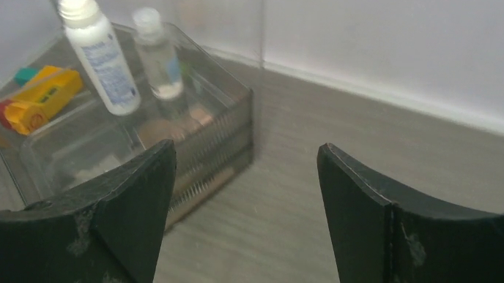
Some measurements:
how far the lid at <80, 10> from gripper fingers
Measure in cm.
My estimate: 23.7cm.

Estimate how far the white bottle at <88, 28> sits to the left or right of the gripper tips. Measure in cm.
15.3cm to the left, approximately.

